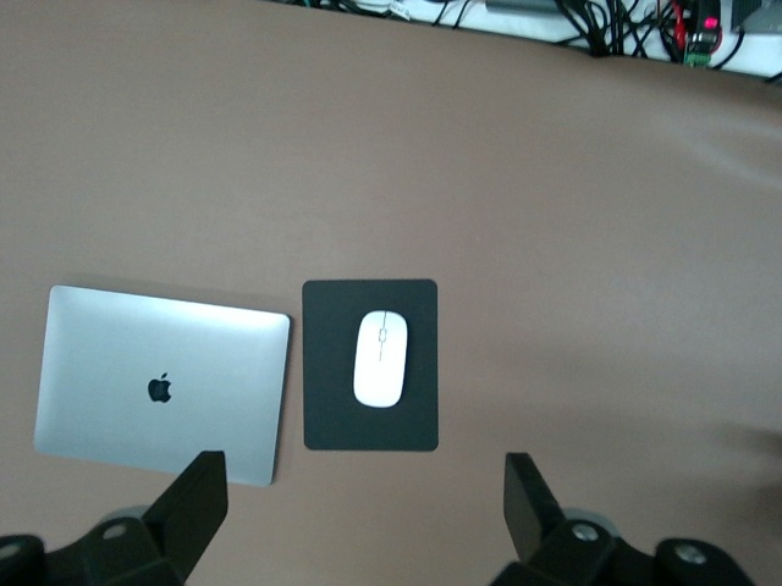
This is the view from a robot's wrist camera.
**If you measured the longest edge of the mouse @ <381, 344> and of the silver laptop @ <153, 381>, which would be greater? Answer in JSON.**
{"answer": "silver laptop"}

